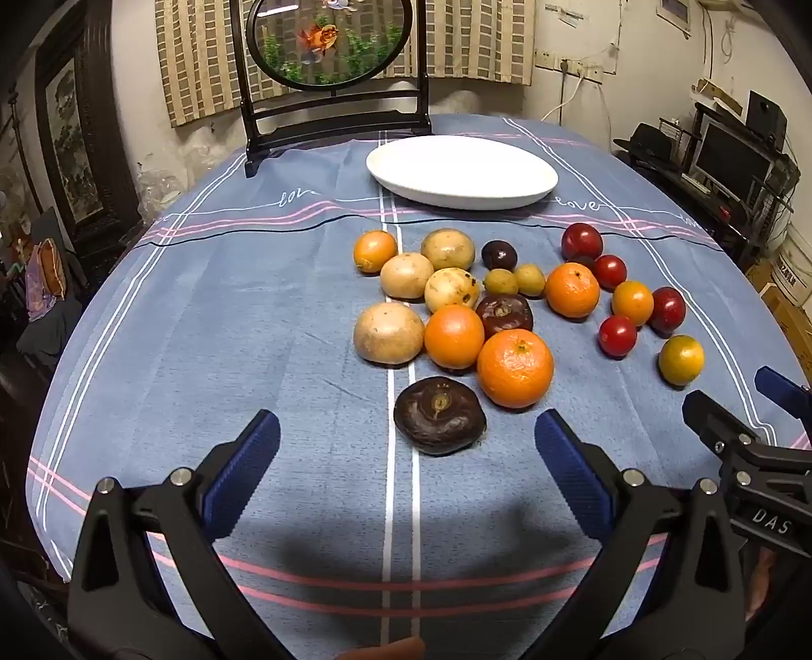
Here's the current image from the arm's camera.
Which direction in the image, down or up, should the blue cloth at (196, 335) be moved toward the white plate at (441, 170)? up
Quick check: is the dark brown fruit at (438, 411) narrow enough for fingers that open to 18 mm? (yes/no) No.
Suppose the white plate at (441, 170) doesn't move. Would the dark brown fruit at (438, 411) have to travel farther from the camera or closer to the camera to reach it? farther
